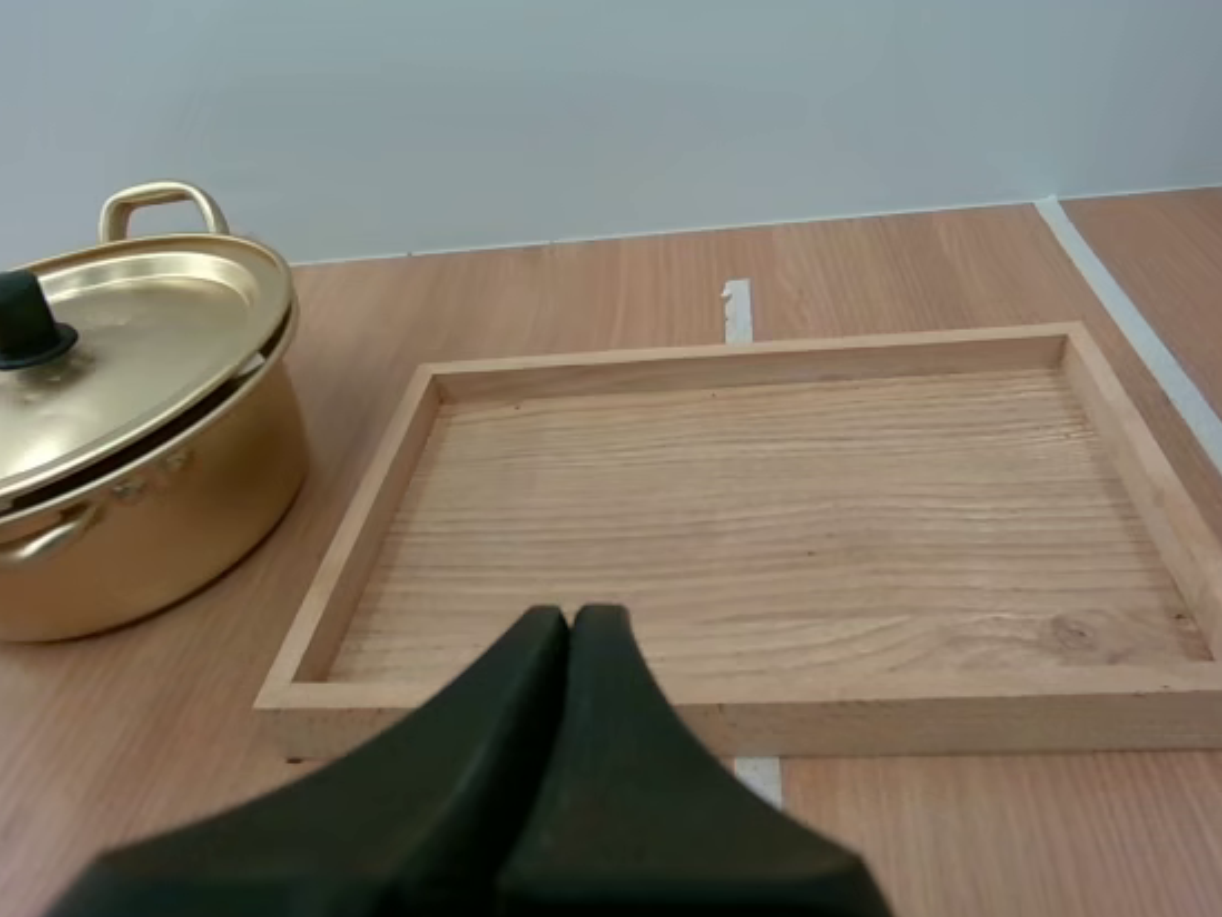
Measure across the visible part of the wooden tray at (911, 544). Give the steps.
Real span ≈ 25.9 cm
Edge pixels: (329, 551), (1211, 535)
Apparent span = sqrt((1211 - 329)^2 + (551 - 535)^2) = 882 px
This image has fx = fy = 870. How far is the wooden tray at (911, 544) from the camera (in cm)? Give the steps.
Distance from the camera = focal length * real span / apparent span = 870 * 25.9 / 882 = 25.5 cm
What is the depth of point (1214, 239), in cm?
40.2
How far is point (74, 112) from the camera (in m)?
0.44
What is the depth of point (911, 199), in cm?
45.4
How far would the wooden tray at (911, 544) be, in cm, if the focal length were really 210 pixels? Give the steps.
Distance from the camera = focal length * real span / apparent span = 210 * 25.9 / 882 = 6.2 cm
